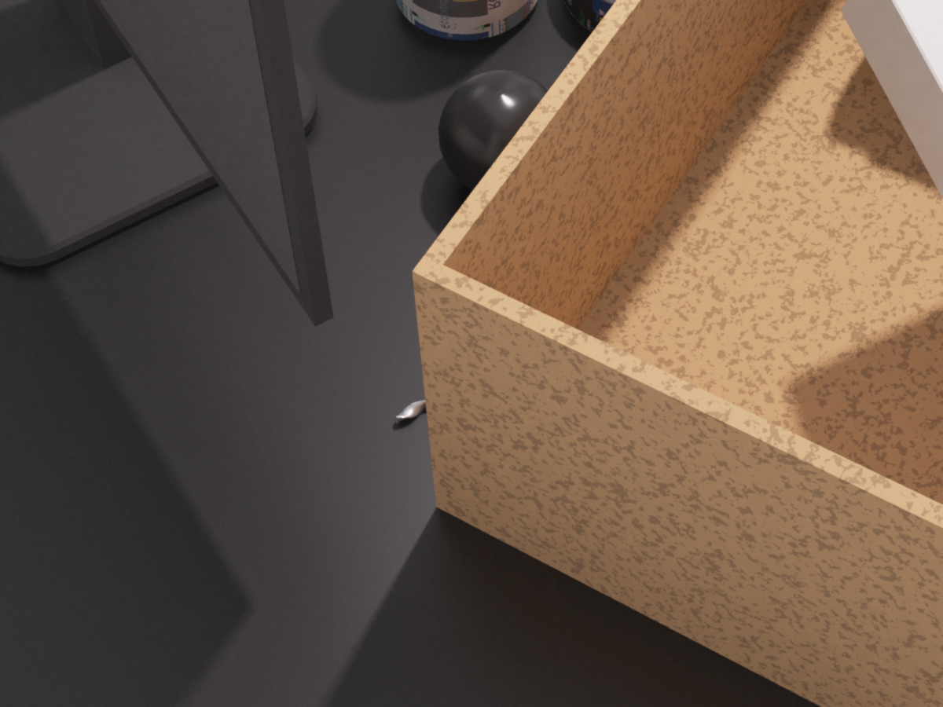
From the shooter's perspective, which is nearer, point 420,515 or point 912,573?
point 912,573

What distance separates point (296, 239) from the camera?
83.8cm

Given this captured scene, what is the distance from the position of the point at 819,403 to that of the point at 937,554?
21.4cm

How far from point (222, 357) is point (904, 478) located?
0.297 metres

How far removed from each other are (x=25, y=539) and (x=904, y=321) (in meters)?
0.386

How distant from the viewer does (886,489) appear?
76.2 cm

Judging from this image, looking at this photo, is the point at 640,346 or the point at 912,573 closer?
the point at 912,573

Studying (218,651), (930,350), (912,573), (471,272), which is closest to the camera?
(912,573)

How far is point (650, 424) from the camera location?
2.649 feet

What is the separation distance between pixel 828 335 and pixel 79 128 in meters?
0.356

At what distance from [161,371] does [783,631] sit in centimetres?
30.0

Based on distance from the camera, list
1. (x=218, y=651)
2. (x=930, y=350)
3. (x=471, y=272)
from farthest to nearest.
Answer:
(x=930, y=350) > (x=218, y=651) > (x=471, y=272)

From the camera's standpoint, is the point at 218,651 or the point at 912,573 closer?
the point at 912,573

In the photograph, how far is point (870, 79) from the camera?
1072 millimetres

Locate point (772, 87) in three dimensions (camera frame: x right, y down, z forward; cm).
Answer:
(14.0, -12.4, 107.2)

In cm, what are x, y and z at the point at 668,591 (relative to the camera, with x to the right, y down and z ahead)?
(7.7, 9.3, 90.1)

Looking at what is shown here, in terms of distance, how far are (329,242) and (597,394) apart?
25.8 cm

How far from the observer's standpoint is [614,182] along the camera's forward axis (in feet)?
3.135

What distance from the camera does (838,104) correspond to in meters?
1.065

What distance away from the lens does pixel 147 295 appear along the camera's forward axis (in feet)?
3.361

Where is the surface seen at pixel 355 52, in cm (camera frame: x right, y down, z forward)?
(-5.5, -14.4, 109.8)

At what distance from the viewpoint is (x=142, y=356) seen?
100.7 centimetres

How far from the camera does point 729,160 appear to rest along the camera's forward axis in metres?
1.049
